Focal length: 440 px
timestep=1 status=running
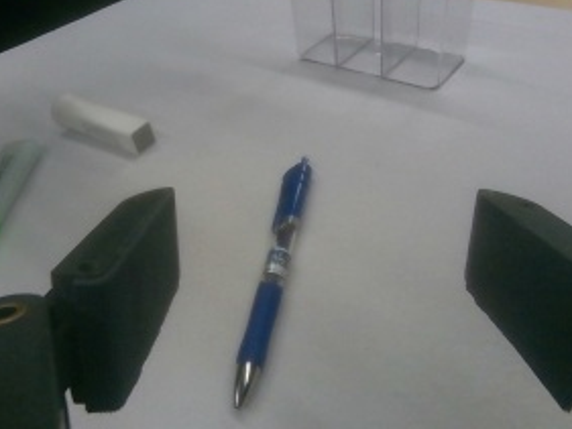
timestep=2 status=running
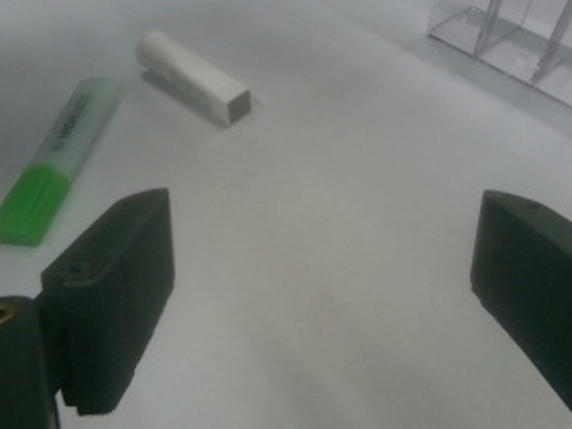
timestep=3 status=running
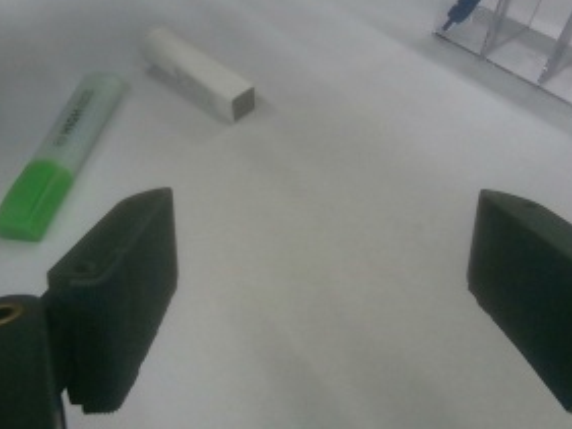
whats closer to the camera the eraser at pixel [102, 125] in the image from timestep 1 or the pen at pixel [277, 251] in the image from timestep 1 pen
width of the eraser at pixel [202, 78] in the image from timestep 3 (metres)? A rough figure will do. 0.02
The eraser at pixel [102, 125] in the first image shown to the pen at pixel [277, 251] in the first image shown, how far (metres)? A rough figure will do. 0.17
